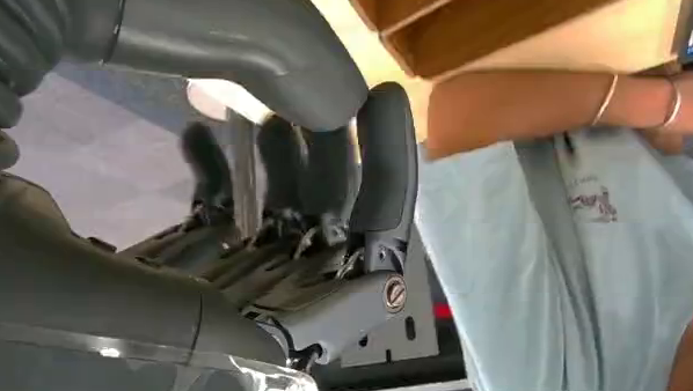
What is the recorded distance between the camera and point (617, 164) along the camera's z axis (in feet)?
1.714

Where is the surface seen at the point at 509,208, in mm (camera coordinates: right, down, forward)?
(156, 13, 477)

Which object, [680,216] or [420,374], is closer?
[680,216]

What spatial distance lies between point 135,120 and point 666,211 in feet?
5.632

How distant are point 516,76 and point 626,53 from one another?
0.393ft

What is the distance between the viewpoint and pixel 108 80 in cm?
158.4

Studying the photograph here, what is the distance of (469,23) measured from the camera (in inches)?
9.93

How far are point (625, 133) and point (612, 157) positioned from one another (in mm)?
39

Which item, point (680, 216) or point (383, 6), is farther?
point (680, 216)

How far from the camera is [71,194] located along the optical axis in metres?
2.279

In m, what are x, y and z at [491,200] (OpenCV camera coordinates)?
(0.140, 0.005, 0.479)

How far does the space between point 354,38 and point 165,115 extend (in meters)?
1.506

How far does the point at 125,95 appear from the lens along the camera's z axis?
5.435 ft

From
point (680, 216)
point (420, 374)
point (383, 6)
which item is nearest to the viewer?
point (383, 6)

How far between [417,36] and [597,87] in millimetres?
330

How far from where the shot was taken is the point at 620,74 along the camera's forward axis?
52.8 cm

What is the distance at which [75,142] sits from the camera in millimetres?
1889

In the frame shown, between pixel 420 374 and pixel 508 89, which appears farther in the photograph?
pixel 420 374

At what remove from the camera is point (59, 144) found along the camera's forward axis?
74.33 inches

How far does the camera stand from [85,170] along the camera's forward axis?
2090 mm

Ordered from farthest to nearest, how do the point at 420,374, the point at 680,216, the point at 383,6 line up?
the point at 420,374 → the point at 680,216 → the point at 383,6

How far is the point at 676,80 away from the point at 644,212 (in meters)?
0.161

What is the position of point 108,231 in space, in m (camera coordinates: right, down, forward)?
(-1.279, 0.196, 2.723)
